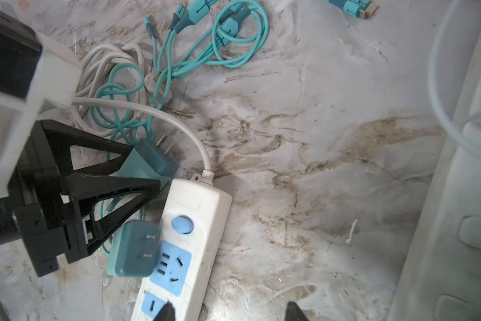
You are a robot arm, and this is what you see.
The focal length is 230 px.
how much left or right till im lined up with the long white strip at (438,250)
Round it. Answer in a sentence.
The TCP must translate sideways to align with the long white strip at (438,250), by 11 cm to the right.

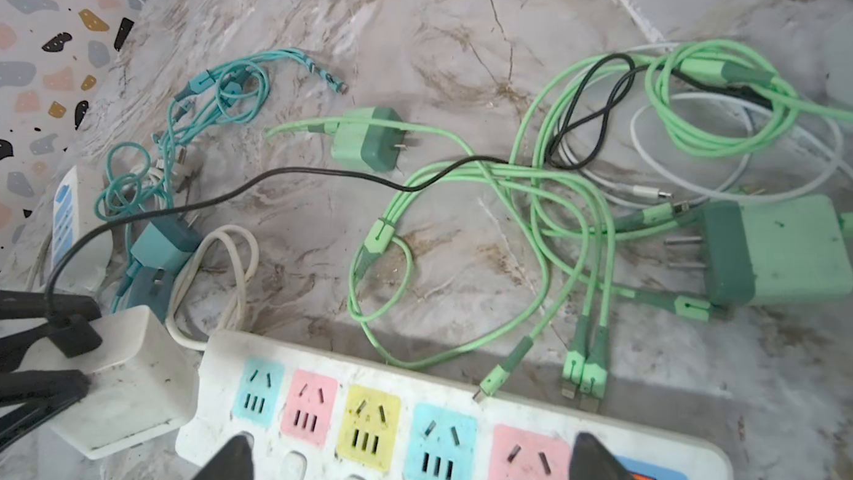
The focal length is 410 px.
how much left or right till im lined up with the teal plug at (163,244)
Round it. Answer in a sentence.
The TCP must translate sideways to align with the teal plug at (163,244), by 22 cm to the left.

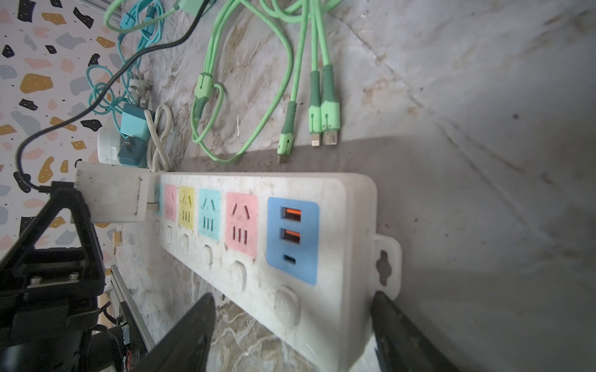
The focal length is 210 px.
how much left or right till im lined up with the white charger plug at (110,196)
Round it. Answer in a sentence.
The TCP must translate sideways to align with the white charger plug at (110,196), by 18 cm to the left.

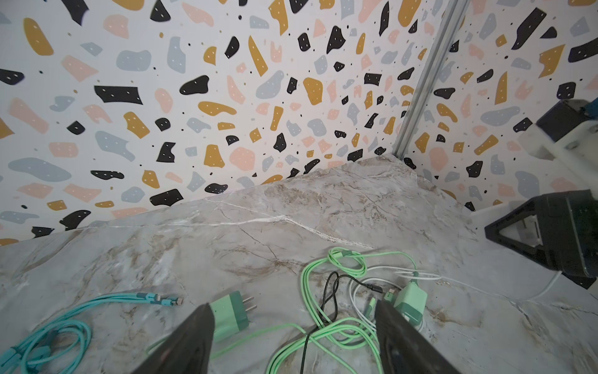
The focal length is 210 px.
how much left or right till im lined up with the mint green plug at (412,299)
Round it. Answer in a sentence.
The TCP must translate sideways to align with the mint green plug at (412,299), by 15 cm to the right.

